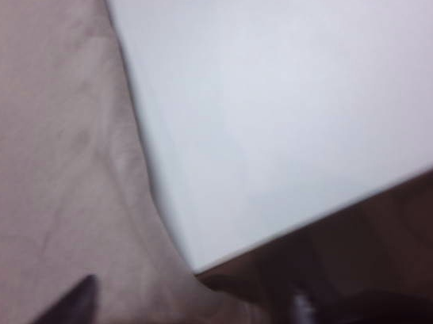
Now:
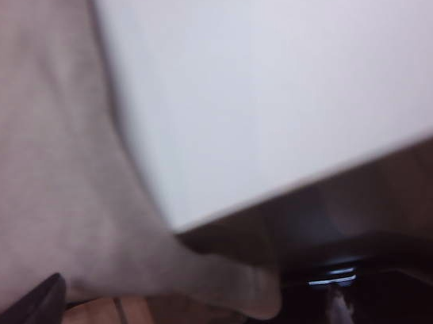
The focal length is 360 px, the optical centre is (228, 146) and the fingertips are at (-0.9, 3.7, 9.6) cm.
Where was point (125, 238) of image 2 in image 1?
[158, 278]
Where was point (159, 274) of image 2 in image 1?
[183, 305]
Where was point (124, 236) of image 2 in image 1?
[158, 277]
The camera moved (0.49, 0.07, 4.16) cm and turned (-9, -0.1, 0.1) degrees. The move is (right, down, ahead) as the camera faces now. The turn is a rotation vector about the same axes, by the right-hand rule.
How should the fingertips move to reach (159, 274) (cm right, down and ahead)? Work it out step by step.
Match in image 1: (183, 305)
Lens distortion: small
Corrected for the turn = (183, 305) rotated by (9, 0.1, -0.1) degrees = (186, 241)
Parallax in y = 241 − 274 = -33 px
Pixels from centre = 241 − 146 = 95 px
Depth = (focal length × move down − pixels from centre × move ahead) ÷ parallax = (360 × 0.07 − 95 × 4.16) ÷ (-33) = (25.2 − 395.2) ÷ (-33) = -370 ÷ (-33) = 11.2 cm
Right of the camera = (x − centre x) × depth ÷ focal length = (159 − 228) × 11.2 ÷ 360 = -2.1 cm
Down from the camera = (y − centre y) × depth ÷ focal length = (274 − 146) × 11.2 ÷ 360 = 4.0 cm
From the fingertips = (right, down, depth) − fingertips = (-2.1, 4.0, 11.2) − (-0.9, 3.7, 9.6) = (-1.2, 0.3, 1.6) cm
Would closing now pinch that exact spot? maybe
